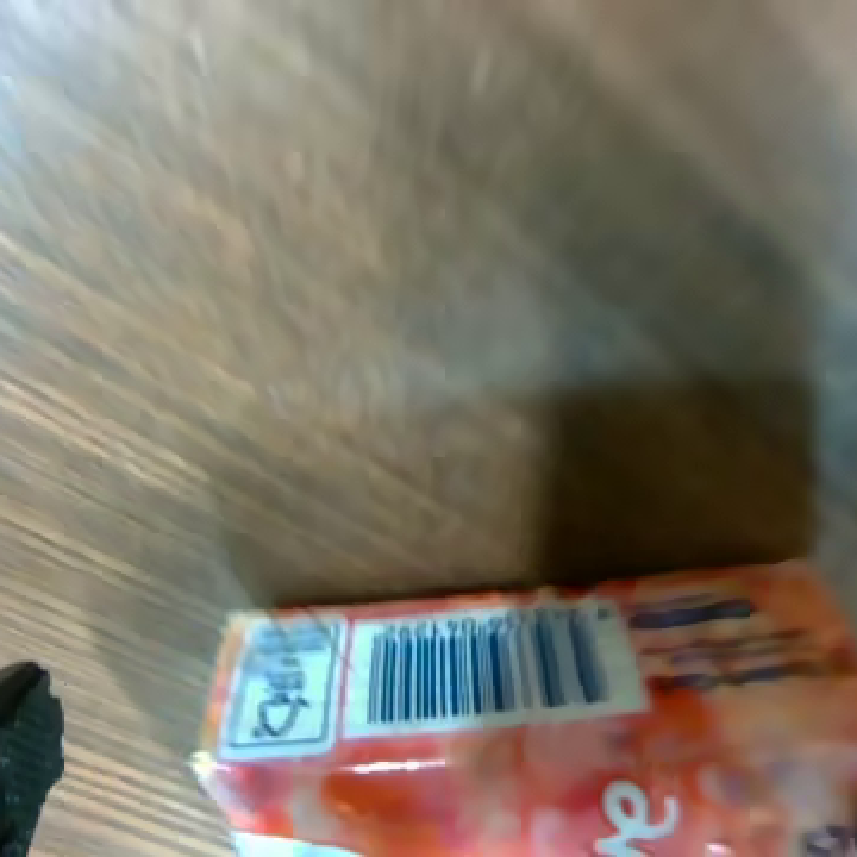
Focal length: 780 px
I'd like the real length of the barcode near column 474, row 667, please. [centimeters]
3.2 centimeters
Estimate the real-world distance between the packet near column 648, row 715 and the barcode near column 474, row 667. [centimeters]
2.0 centimeters
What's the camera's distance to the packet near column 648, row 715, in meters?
0.080 meters
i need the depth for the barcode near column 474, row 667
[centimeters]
8.8 centimeters
